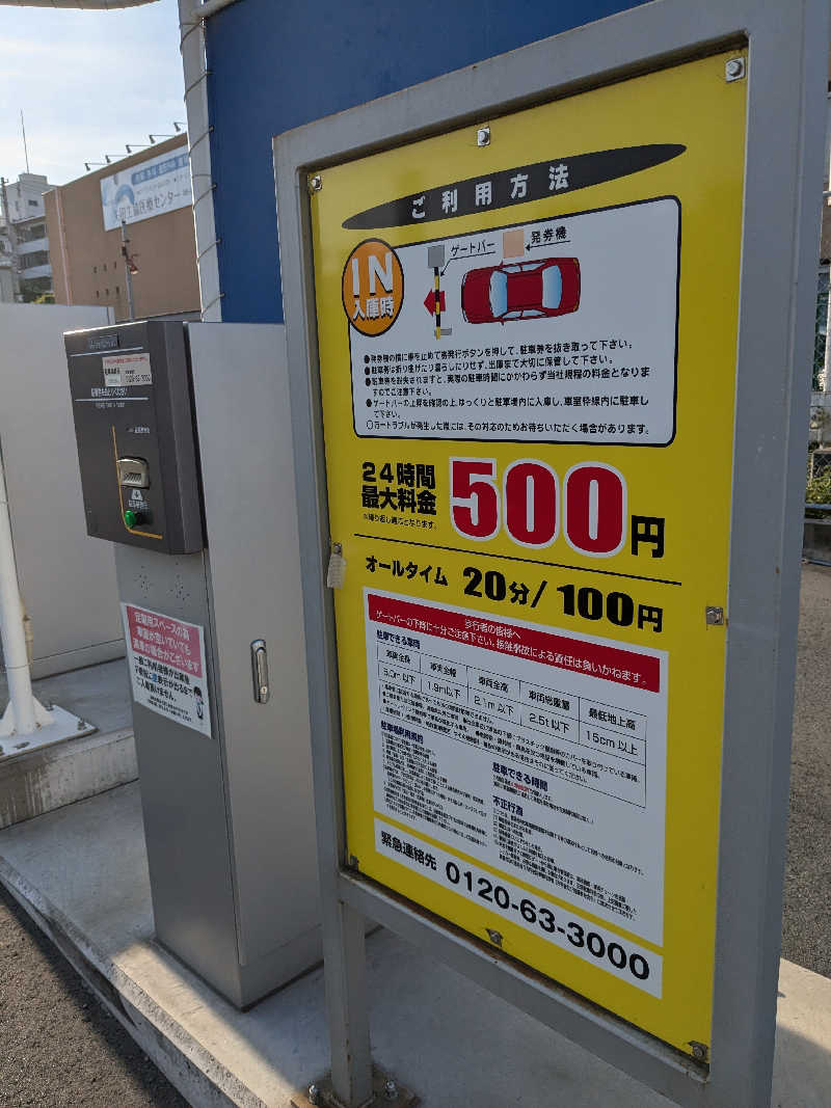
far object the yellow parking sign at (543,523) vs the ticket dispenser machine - The ticket dispenser machine.
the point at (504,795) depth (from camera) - 5.8 feet.
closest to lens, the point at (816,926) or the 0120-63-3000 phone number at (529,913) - The 0120-63-3000 phone number at (529,913).
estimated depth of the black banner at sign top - 5.2 feet.
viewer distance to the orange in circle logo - 5.9 feet.
